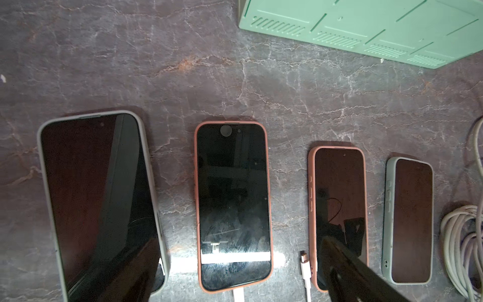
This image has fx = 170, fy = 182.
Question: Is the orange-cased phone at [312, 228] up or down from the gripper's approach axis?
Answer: Down

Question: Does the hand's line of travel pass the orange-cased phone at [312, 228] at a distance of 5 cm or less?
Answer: No

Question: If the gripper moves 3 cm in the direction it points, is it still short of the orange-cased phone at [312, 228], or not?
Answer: Yes

